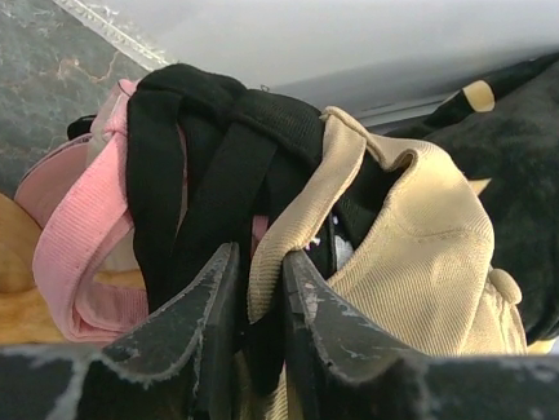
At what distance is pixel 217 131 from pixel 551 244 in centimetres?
52.7

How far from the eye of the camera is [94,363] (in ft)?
0.111

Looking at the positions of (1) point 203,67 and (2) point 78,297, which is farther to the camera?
(1) point 203,67

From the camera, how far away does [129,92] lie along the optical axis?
0.165 m

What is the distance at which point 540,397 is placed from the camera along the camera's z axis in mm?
32

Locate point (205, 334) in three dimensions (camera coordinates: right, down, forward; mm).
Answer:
(-12, 20, 83)

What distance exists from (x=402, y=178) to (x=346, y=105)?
0.626 m

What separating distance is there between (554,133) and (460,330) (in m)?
0.522

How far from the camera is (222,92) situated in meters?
0.172

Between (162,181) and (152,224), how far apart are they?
0.013m

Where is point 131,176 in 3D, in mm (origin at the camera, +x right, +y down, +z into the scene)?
(-45, -10, 150)

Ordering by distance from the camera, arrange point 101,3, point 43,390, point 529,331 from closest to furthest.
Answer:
point 43,390
point 101,3
point 529,331

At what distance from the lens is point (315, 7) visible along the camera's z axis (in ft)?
1.570

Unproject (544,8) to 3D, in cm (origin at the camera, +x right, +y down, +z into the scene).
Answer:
(29.5, -22.5, 55.6)

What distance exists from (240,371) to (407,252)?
0.067m

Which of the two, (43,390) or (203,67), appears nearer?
(43,390)

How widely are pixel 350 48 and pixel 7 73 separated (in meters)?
0.380

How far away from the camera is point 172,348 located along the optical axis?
2.98 inches

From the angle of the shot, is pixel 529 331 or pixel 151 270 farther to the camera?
pixel 529 331

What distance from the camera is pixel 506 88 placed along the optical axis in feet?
2.310

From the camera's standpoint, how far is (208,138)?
0.525ft

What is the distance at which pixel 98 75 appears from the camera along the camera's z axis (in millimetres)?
443

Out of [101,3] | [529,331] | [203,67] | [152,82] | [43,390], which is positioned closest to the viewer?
[43,390]
